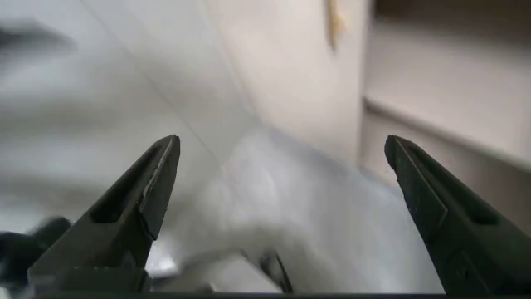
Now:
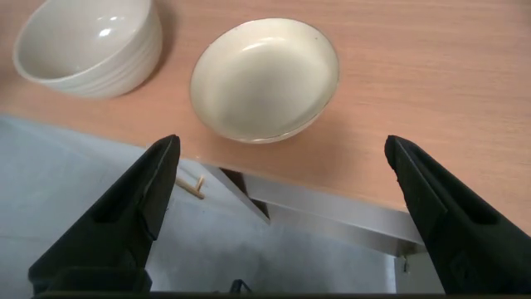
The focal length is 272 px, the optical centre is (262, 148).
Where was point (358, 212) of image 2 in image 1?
[510, 144]
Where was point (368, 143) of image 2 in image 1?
out of view
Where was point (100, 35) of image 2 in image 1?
out of view
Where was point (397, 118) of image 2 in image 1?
out of view
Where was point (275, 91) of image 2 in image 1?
out of view
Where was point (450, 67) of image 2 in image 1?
out of view
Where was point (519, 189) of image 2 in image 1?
out of view
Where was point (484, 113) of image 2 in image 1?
out of view
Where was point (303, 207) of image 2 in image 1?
[430, 126]
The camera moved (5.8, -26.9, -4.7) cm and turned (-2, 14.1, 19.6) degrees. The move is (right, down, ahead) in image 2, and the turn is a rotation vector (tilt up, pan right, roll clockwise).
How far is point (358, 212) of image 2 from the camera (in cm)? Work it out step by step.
Match in image 1: (510, 144)
Lens distortion: small
Without the rotation = (510, 144) rotated by (2, -14.1, -19.6) degrees = (396, 76)
Disparity in y = 76 − 212 = -136 px
Pixels from centre = 76 − 148 = -72 px
Depth = (focal length × move down − pixels from centre × move ahead) ÷ disparity = (272 × (-26.9) − (-72) × (-4.7)) ÷ (-136) = (-7316.8 − 338.4) ÷ (-136) = -7655.2 ÷ (-136) = 56.3 cm
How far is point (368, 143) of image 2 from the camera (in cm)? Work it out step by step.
Match in image 1: out of view, so can't triangulate
Estimated depth ≈ 25.7 cm
